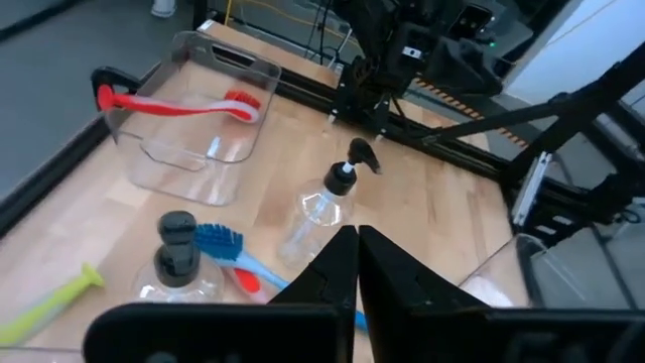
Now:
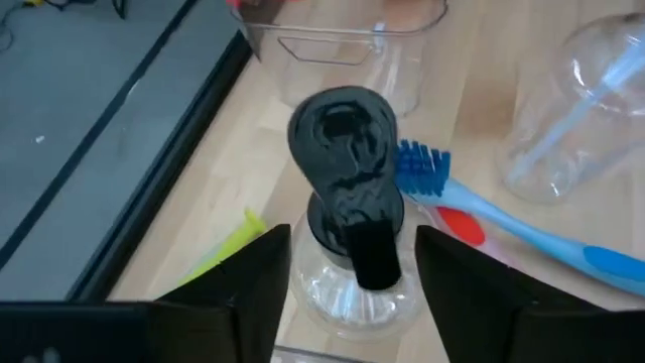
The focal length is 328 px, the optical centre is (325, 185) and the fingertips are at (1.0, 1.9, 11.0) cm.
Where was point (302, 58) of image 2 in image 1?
[154, 158]
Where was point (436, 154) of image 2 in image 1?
[235, 235]
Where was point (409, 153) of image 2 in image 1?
[219, 232]
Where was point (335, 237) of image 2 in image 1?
[166, 267]
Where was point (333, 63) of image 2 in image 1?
[175, 166]
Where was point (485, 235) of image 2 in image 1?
[260, 287]
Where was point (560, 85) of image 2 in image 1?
[298, 207]
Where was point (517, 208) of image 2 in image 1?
[285, 273]
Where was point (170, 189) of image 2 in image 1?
out of view
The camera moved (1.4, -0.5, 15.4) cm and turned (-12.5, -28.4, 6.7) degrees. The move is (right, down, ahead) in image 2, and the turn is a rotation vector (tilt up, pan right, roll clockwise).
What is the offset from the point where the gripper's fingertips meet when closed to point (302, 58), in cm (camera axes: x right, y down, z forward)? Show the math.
In image 1: (154, 158)
Lens distortion: small
Without the rotation = (154, 158) rotated by (12.5, 28.4, -6.7) degrees = (322, 100)
Shift in y = 100 - 58 = 42 px
Pixels from centre = 100 - 185 = -85 px
Depth = (focal length * move down - pixels from centre * move ahead) / shift = (328 * (-0.5) - (-85) * 15.4) / 42 = (-164 - (-1309)) / 42 = 1145 / 42 = 27.3 cm
Right of the camera = (x - centre x) * depth / focal length = (302 - 325) * 27.3 / 328 = -1.9 cm
Down from the camera = (y - centre y) * depth / focal length = (58 - 185) * 27.3 / 328 = -10.6 cm
Offset = (right, down, depth) - fingertips = (-1.9, -10.6, 27.3) - (1.0, 1.9, 11.0) = (-2.9, -12.5, 16.3) cm
Between the fingers? no
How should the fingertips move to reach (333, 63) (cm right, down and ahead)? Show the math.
In image 1: (175, 166)
Lens distortion: small
Without the rotation = (175, 166) rotated by (12.5, 28.4, -6.7) degrees = (340, 104)
Shift in y = 104 - 63 = 41 px
Pixels from centre = 104 - 185 = -81 px
Depth = (focal length * move down - pixels from centre * move ahead) / shift = (328 * (-0.5) - (-81) * 15.4) / 41 = (-164 - (-1247.4)) / 41 = 1083.4 / 41 = 26.4 cm
Right of the camera = (x - centre x) * depth / focal length = (333 - 325) * 26.4 / 328 = 0.6 cm
Down from the camera = (y - centre y) * depth / focal length = (63 - 185) * 26.4 / 328 = -9.8 cm
Offset = (right, down, depth) - fingertips = (0.6, -9.8, 26.4) - (1.0, 1.9, 11.0) = (-0.4, -11.7, 15.4) cm
Between the fingers? no
